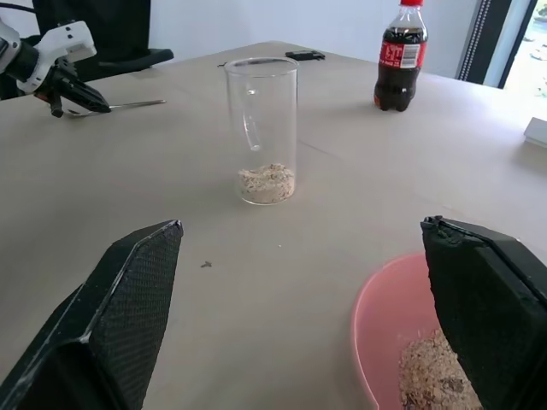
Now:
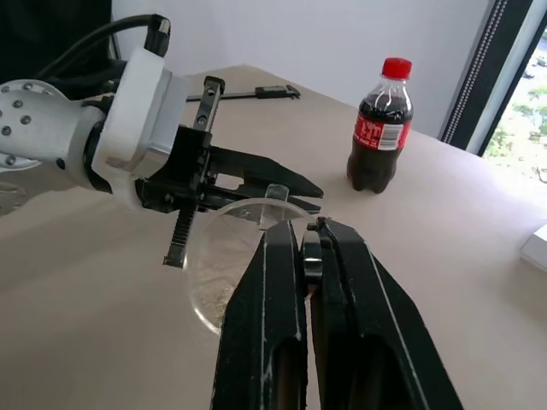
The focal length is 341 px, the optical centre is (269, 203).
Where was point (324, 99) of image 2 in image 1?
[346, 59]
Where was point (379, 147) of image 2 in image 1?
[401, 65]
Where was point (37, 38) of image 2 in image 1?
hidden
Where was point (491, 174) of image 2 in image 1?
[501, 96]
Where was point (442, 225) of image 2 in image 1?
[457, 127]
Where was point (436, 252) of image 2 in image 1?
[454, 141]
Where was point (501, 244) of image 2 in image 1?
[508, 135]
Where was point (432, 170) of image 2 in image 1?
[446, 96]
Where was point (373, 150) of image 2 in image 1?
[396, 70]
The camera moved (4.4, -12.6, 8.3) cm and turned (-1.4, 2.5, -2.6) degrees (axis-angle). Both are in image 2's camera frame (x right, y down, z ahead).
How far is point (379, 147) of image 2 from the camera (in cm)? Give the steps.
In image 1: (401, 65)
Lens distortion: small
Without the rotation = (401, 65) rotated by (1.4, -2.5, 2.6) degrees = (392, 63)
Disparity in y = 63 − 147 = -84 px
Pixels from centre = 63 − 203 = -140 px
Depth = (focal length × move down − pixels from centre × move ahead) / disparity = (341 × (-12.6) − (-140) × 8.3) / (-84) = (-4296.6 − (-1162)) / (-84) = -3134.6 / (-84) = 37.3 cm
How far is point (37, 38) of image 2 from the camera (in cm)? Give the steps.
In image 1: hidden, so can't triangulate
Depth by eye ≈ 89.0 cm
